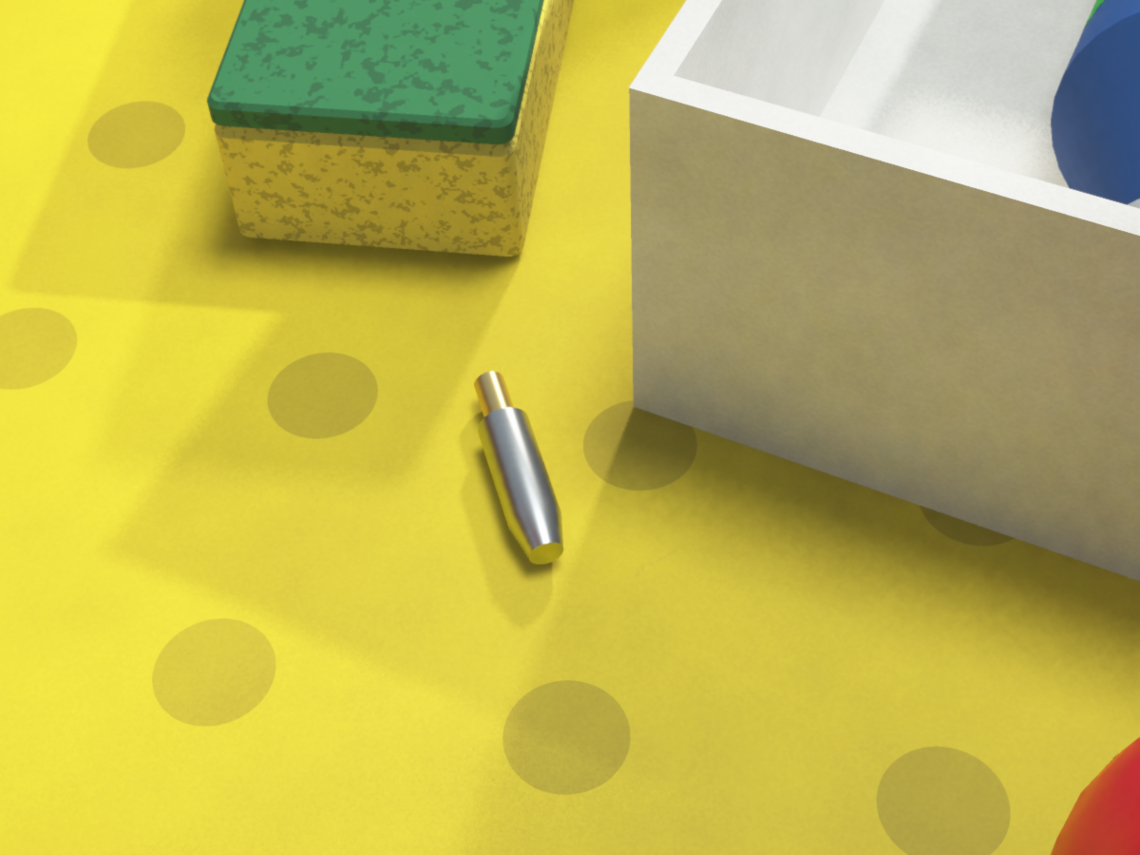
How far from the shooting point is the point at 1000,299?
10.41 inches

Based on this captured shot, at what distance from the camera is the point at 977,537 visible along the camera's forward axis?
0.305 meters

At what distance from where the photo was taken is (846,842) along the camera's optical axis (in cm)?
27.3

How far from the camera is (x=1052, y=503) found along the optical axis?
294 millimetres

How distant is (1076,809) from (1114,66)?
13.2 cm

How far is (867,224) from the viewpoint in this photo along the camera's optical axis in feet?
0.870

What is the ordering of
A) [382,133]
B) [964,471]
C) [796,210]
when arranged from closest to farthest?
[796,210] < [964,471] < [382,133]

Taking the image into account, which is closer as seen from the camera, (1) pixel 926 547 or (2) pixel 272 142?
(1) pixel 926 547

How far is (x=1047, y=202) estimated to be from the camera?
248 millimetres

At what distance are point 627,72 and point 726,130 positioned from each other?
0.121 metres

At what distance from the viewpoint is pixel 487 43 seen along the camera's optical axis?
0.332 metres

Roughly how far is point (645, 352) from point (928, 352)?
0.053 metres

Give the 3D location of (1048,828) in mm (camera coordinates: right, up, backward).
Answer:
(72, -60, -273)

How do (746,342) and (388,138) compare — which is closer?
(746,342)

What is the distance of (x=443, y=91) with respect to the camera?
1.065 feet

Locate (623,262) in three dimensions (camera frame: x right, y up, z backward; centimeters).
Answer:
(1.0, 3.1, -34.7)

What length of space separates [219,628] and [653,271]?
0.092 m

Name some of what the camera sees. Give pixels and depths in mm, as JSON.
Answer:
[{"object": "plug", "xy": [519, 472], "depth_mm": 306}]
